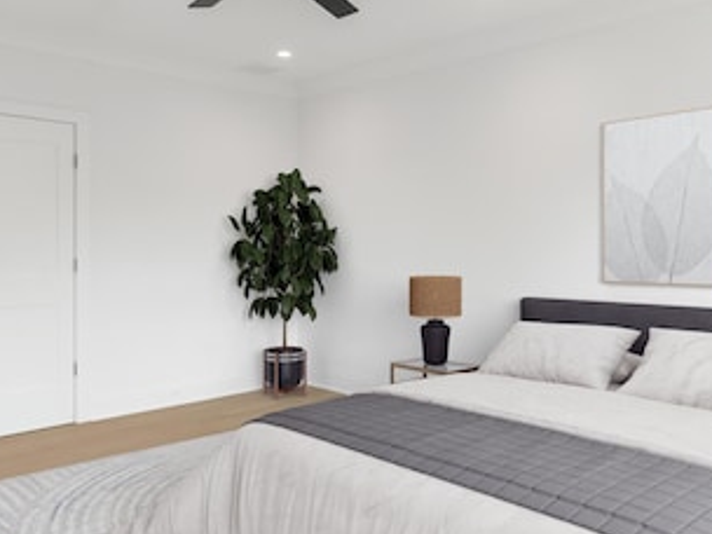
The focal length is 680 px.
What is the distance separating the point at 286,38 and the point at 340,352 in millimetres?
2511

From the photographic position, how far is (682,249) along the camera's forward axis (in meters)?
3.47

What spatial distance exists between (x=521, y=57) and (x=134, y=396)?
12.2 feet

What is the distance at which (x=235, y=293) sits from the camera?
19.2ft

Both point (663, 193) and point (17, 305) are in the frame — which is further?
point (17, 305)

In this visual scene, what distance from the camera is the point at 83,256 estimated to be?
5.06m

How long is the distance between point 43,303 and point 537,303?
132 inches

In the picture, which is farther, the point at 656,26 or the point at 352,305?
the point at 352,305

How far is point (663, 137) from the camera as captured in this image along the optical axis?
3.54 m

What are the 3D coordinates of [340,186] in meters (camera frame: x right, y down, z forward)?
(-0.10, -0.67, 5.69)

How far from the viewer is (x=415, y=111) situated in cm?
501

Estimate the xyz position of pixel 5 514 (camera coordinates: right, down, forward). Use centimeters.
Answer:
(-162, 116, 336)

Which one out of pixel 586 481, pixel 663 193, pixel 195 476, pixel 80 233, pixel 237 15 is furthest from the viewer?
pixel 80 233

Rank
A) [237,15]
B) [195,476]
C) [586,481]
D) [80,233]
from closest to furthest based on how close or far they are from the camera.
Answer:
[586,481]
[195,476]
[237,15]
[80,233]

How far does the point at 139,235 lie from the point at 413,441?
3.57 meters

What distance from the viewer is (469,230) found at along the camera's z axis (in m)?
4.63

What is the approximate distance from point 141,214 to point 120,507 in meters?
2.54

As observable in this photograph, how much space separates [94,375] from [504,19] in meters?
3.78

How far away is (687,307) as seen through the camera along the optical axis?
11.2 ft

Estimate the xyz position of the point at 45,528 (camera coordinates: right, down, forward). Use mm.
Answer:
(-1362, 1166, 3174)

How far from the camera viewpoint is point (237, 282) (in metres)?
5.81

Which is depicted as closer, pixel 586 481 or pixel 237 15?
pixel 586 481

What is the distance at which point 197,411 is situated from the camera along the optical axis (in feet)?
17.3
